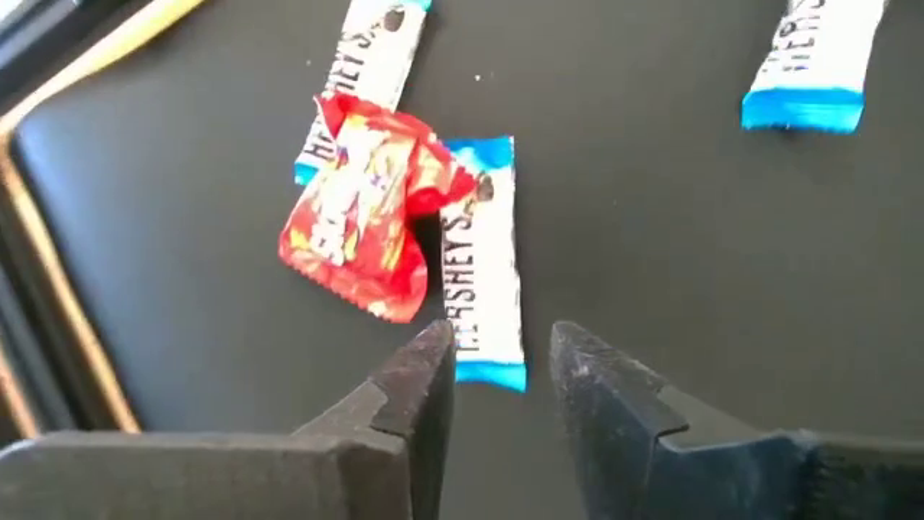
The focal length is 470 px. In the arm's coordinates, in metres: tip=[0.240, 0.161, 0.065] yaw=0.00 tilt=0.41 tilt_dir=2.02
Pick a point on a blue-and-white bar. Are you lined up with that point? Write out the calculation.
Blue-and-white bar: pixel (481, 298)
Going straight down, the gripper lands at: (527, 317)
Offset right in the picture ~ -0.017 m
Offset up in the picture ~ 0.008 m
Picture right, in the arm's axes = (cos(yaw), sin(yaw)) = (cos(0.00), sin(0.00)) = (1.000, 0.000)
Picture up, in the arm's axes = (-sin(yaw), cos(yaw)) = (0.000, 1.000)
Move = offset right * picture right + offset up * picture up = -0.017 * (1.000, 0.000) + 0.008 * (0.000, 1.000) = (-0.017, 0.008) m
Target = tip + move = (0.240, 0.161) + (-0.017, 0.008) = (0.223, 0.169) m
Length of the move = sqrt((-0.017)**2 + 0.008**2) = 0.019 m
Lined up (within 0.02 m)? 0.019 < 0.02, so yes
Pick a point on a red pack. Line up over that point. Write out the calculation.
Red pack: pixel (368, 211)
Going straight down, the gripper lands at: (527, 317)
Offset right in the picture ~ -0.055 m
Offset up in the picture ~ 0.040 m
Picture right, in the arm's axes = (cos(yaw), sin(yaw)) = (cos(0.00), sin(0.00)) = (1.000, 0.000)
Picture up, in the arm's axes = (-sin(yaw), cos(yaw)) = (0.000, 1.000)
Move = offset right * picture right + offset up * picture up = -0.055 * (1.000, 0.000) + 0.040 * (0.000, 1.000) = (-0.055, 0.040) m
Target = tip + move = (0.240, 0.161) + (-0.055, 0.040) = (0.185, 0.201) m
Length of the move = sqrt((-0.055)**2 + 0.040**2) = 0.068 m
Lined up to begin with (within 0.02 m)? 0.068 >= 0.02, so no
